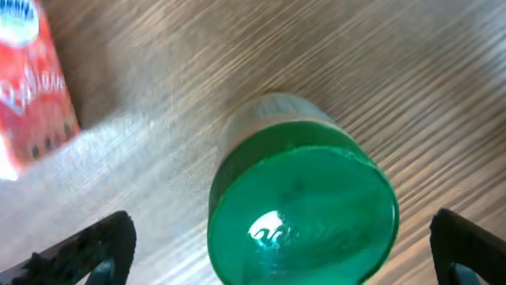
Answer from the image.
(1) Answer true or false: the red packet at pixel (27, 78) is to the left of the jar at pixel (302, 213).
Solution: true
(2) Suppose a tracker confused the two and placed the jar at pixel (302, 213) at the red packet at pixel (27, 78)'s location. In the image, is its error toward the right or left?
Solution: left
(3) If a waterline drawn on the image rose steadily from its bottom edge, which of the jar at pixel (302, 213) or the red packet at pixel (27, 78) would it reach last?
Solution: the red packet
